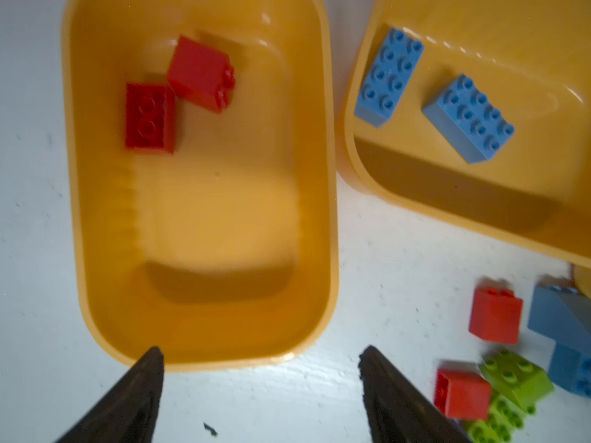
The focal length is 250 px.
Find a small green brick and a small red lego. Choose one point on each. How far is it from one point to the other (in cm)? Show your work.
Small green brick: at (517, 378), depth ≈ 21.0 cm
Small red lego: at (495, 324), depth ≈ 21.9 cm
Gap in the image plane ≈ 4.0 cm
Depth gap = 21.9 − 21.0 = 0.9 cm
Distance = √(gap in the image plane² + depth gap²) = √(4.0² + 0.9²) = 4.1 cm
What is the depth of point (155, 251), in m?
0.218
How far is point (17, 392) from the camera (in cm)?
22.1
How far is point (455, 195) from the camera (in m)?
0.226
